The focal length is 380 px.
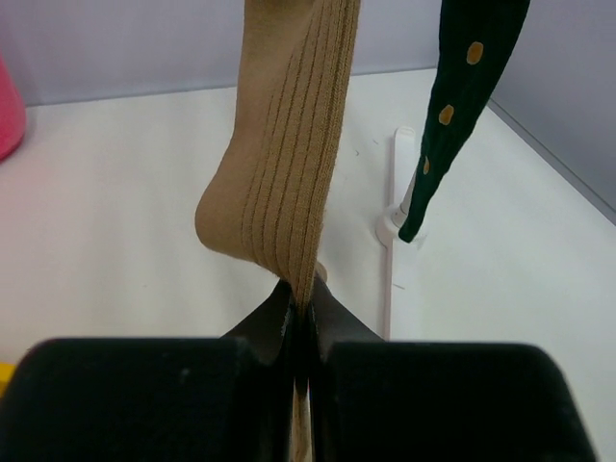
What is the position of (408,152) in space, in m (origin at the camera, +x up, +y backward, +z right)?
(0.112, -0.526, 0.139)

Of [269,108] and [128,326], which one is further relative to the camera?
[128,326]

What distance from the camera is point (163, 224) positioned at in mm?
424

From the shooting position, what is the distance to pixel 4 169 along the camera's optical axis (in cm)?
44.9

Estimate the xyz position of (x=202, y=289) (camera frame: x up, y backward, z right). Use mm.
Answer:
(-56, -379, -107)

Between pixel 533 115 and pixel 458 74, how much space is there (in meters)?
0.543

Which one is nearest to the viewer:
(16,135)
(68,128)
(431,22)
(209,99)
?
(16,135)

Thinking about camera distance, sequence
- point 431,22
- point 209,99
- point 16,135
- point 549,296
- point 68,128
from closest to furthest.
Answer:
point 549,296, point 16,135, point 68,128, point 209,99, point 431,22

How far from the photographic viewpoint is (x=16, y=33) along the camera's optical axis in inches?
19.11

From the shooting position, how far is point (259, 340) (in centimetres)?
7.9

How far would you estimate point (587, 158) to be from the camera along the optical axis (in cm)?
62.3

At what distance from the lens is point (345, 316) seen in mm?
96

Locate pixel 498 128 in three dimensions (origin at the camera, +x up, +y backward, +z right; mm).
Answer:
(175, -627, 316)

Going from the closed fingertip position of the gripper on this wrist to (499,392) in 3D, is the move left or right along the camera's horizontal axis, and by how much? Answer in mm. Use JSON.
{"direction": "right", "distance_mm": 19}

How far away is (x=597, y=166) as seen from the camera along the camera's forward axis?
61.2 centimetres

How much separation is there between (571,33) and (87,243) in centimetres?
77.1

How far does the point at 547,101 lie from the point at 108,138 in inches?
28.39

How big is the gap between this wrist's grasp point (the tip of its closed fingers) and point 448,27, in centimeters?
21.6

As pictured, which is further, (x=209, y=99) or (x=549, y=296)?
(x=209, y=99)

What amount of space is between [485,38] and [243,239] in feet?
0.731

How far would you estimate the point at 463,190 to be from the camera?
51.8cm

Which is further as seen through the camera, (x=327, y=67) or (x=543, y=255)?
(x=543, y=255)

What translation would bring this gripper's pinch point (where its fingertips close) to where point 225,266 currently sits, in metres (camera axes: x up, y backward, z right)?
(-0.017, -0.250, -0.084)

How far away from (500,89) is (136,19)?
2.184 ft

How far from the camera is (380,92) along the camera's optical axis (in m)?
0.655

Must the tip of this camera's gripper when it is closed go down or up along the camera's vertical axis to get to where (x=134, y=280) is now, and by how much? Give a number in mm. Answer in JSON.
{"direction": "down", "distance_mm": 29}

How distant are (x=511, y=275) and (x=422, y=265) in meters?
0.107
